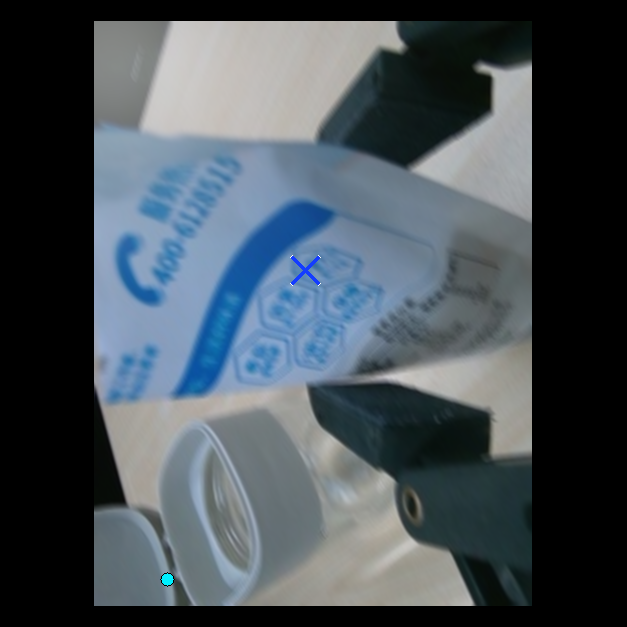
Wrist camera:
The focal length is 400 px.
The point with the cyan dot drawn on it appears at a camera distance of 19.4 centimeters.
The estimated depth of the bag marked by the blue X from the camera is 7.3 centimeters.
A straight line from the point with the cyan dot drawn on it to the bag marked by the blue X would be 19.7 centimeters long.
